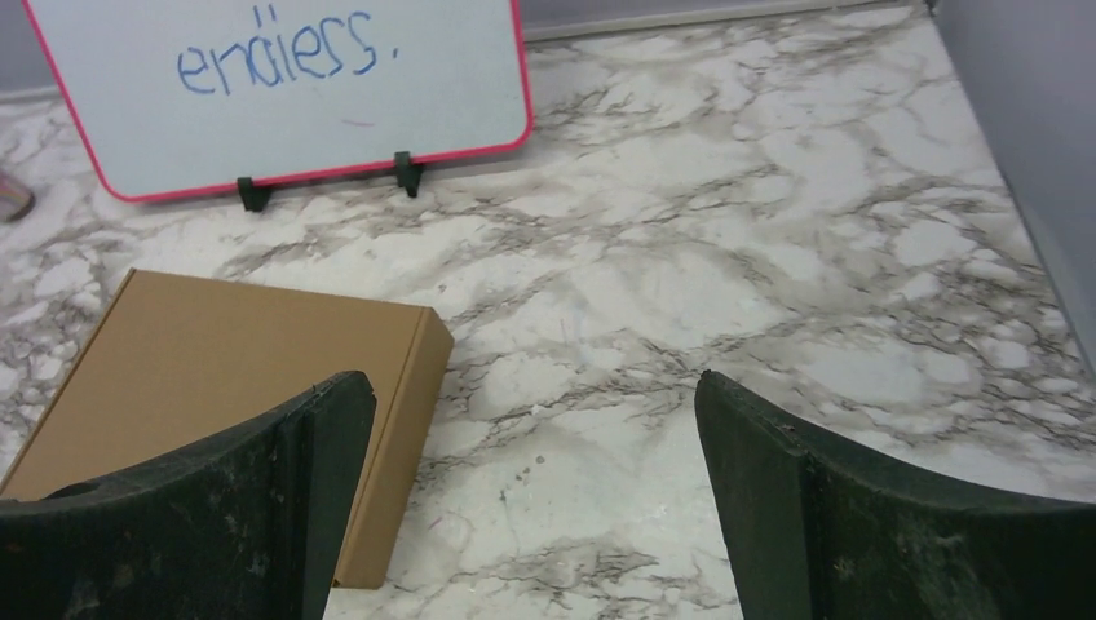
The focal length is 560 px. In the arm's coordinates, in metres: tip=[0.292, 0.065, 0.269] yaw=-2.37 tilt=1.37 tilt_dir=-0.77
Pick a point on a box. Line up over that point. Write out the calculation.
Box: pixel (207, 349)
Where the gripper would land: (602, 524)
Offset right in the image ≈ -0.273 m
Offset up in the image ≈ 0.114 m
Image right, in the arm's axes = (cos(yaw), sin(yaw)) = (cos(-2.37), sin(-2.37)) = (-0.717, -0.697)
Image up, in the arm's axes = (-sin(yaw), cos(yaw)) = (0.697, -0.717)
Move = offset right · image right + offset up · image up = -0.273 · (-0.717, -0.697) + 0.114 · (0.697, -0.717) = (0.275, 0.109) m
Goal = tip + move = (0.292, 0.065) + (0.275, 0.109) = (0.567, 0.174) m
Distance to move = √(0.275² + 0.109²) = 0.296 m
Lined up already (within 0.02 m)? 0.296 ≥ 0.02, so no
